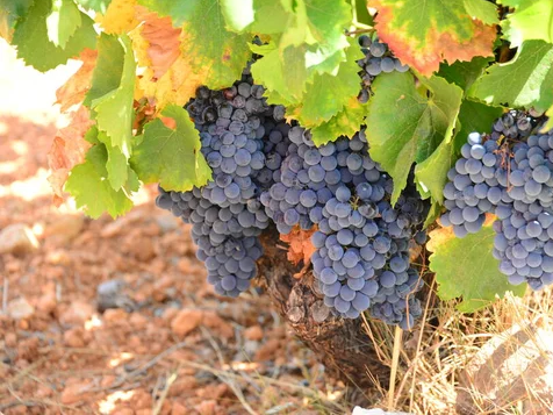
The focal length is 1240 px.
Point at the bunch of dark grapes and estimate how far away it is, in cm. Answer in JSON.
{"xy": [232, 181], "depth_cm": 103.7}
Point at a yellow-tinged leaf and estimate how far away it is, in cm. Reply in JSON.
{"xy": [163, 62], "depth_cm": 98.6}
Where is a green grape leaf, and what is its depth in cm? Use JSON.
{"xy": [117, 107], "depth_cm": 96.2}
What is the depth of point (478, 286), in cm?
102.7
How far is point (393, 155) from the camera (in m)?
0.97
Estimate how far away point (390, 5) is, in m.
0.91
